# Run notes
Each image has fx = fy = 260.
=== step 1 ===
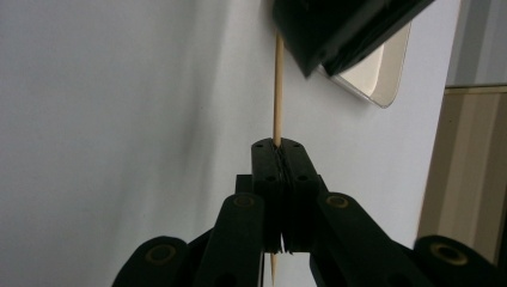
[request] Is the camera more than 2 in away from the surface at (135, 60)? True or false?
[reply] true
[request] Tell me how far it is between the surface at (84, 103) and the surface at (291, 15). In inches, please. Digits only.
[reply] 3.0
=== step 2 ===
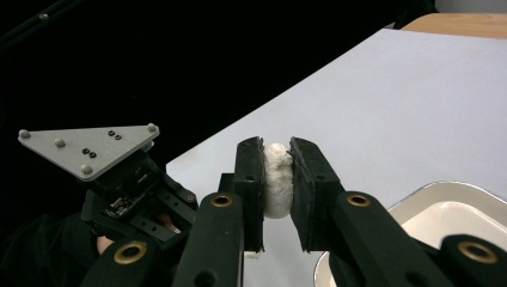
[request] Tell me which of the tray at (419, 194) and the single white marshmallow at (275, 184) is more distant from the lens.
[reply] tray
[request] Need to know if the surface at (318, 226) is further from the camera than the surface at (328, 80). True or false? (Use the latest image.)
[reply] false
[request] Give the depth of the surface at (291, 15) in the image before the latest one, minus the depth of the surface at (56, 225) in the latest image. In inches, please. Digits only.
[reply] -8.9
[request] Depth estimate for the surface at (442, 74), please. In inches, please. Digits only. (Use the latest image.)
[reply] 13.3
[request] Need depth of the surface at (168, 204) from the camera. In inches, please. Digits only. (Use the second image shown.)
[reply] 8.6
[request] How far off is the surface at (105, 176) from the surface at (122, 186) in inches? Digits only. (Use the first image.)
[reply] 0.3
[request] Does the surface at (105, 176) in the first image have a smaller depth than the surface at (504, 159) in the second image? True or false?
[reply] true
